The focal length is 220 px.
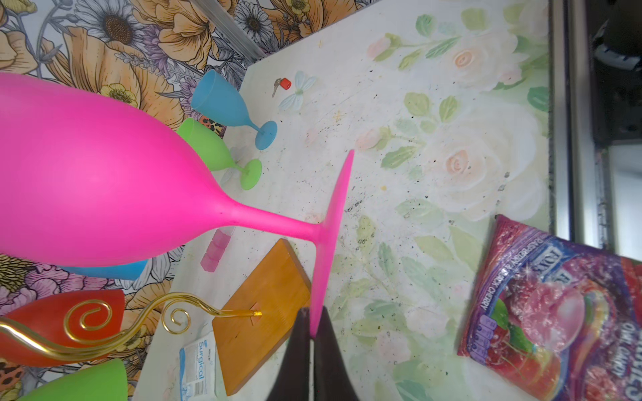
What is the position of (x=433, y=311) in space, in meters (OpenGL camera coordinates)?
(0.132, -0.123, -0.250)

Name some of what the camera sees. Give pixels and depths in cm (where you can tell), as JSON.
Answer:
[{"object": "white-and-blue packet", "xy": [198, 368], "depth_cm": 43.4}, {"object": "rack", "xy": [268, 298], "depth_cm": 37.0}, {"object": "pink glass", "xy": [104, 181]}]

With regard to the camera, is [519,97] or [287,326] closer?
[519,97]

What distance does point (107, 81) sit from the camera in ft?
1.682

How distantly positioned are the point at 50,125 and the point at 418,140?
349 mm

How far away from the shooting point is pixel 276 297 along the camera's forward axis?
1.184 ft

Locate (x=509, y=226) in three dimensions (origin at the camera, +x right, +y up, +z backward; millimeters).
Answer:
(187, -29, -216)

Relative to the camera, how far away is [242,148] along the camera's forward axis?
613mm

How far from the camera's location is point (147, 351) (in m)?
0.592

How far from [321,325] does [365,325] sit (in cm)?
24.4

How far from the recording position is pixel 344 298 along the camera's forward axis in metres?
0.315

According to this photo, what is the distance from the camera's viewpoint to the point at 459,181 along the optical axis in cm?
27.6

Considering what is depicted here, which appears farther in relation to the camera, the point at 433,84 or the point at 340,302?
the point at 433,84

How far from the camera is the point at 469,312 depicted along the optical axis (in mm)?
232

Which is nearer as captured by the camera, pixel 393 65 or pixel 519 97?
pixel 519 97

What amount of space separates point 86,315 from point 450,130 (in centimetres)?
45.7

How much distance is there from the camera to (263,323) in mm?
359

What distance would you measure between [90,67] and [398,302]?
0.734 meters
